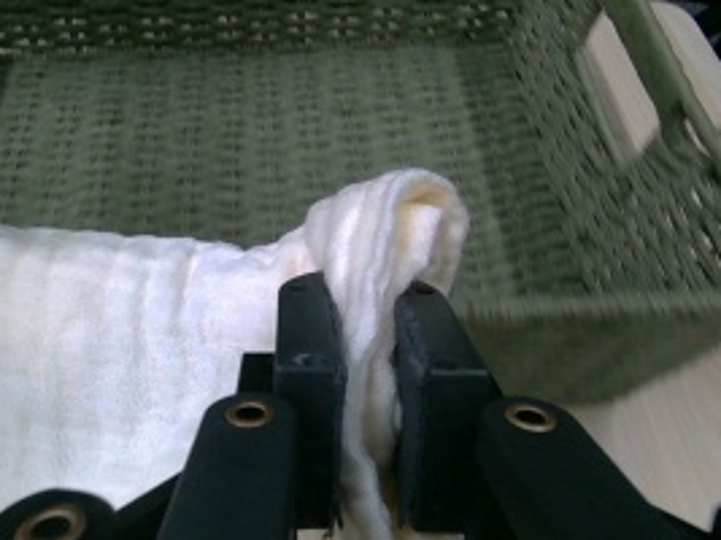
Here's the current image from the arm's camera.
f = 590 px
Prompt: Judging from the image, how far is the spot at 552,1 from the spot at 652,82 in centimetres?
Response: 11.3

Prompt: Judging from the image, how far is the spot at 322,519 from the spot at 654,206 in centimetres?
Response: 23.1

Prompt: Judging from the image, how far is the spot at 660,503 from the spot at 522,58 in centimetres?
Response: 26.4

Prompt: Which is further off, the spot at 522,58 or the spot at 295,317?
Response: spot at 522,58

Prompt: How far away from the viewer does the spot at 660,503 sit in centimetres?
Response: 27.8

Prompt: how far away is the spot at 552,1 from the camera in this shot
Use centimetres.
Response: 34.3

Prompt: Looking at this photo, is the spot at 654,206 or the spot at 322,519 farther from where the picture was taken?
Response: spot at 654,206

